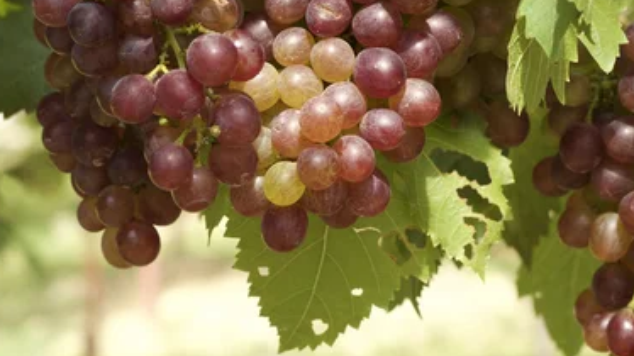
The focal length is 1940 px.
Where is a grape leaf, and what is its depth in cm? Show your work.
Position in the image: (317, 278)
Opposite edges: (234, 267), (400, 280)
Size in pixels = √((400 − 234)² + (280 − 267)²) = 167 px
True size ≈ 7.3 cm
Distance = focal length × true size ÷ size in pixels = 1940 × 7.3 ÷ 167 = 84.8 cm
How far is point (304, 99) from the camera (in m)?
0.769
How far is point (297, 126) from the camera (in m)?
0.767
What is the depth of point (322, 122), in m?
0.757
